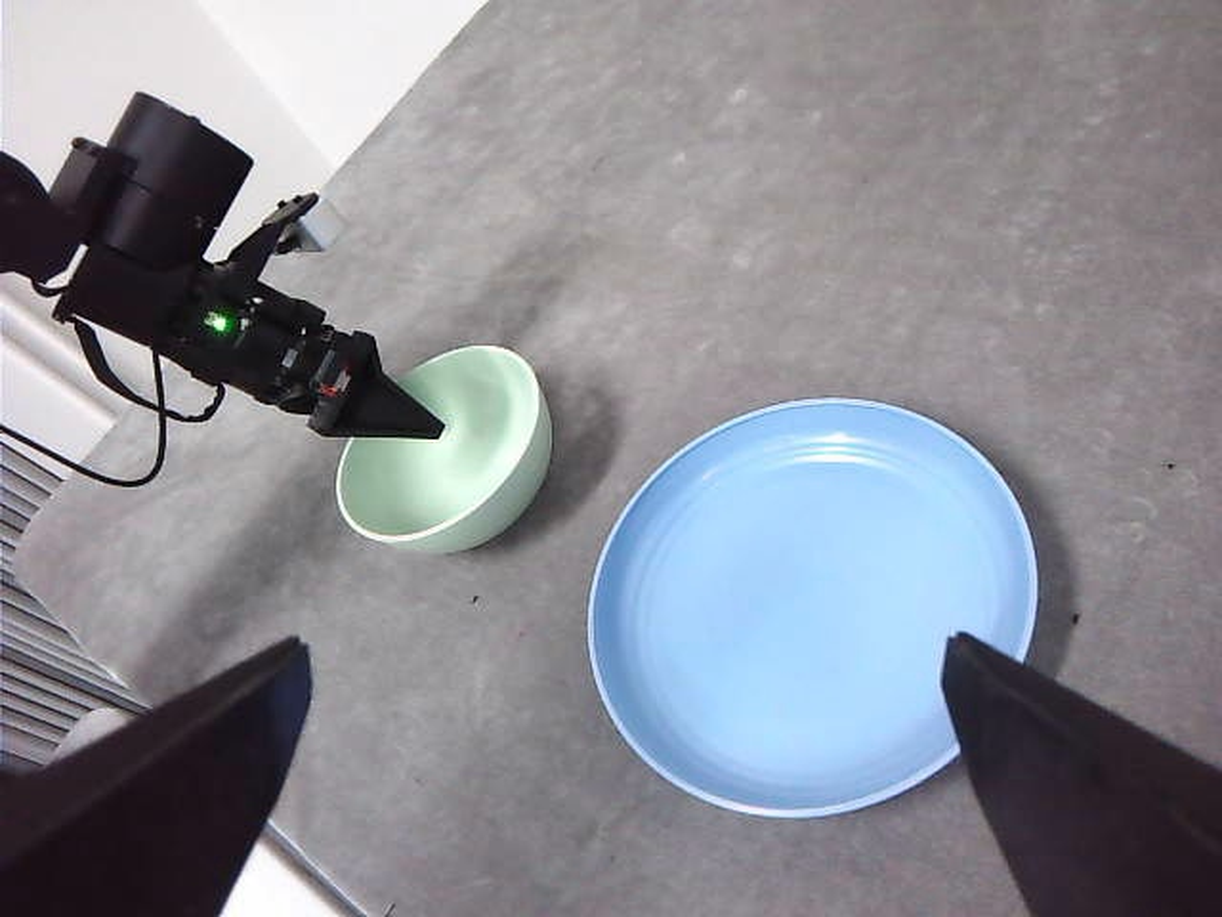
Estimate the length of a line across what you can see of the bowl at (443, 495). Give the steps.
Actual size: about 13.2 cm
Edges: (384, 541), (526, 361)
Apparent size = sqrt((526 - 384)^2 + (541 - 361)^2) = 229 px
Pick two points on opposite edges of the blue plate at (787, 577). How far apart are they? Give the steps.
Actual size: about 19.6 cm
Edges: (684, 788), (932, 423)
Apparent size = sqrt((932 - 684)^2 + (788 - 423)^2) = 441 px
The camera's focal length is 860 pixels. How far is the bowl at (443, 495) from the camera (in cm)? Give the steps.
Distance = focal length * actual size / apparent size = 860 * 13.2 / 229 = 49.6 cm
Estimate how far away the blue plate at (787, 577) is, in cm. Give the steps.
Distance = focal length * actual size / apparent size = 860 * 19.6 / 441 = 38.2 cm
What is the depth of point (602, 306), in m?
0.58
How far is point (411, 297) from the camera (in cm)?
69.3
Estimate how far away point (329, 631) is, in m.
0.52
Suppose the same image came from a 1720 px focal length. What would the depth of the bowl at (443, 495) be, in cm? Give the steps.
Distance = focal length * actual size / apparent size = 1720 * 13.2 / 229 = 99.1 cm
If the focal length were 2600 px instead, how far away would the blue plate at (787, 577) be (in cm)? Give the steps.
Distance = focal length * actual size / apparent size = 2600 * 19.6 / 441 = 115.6 cm
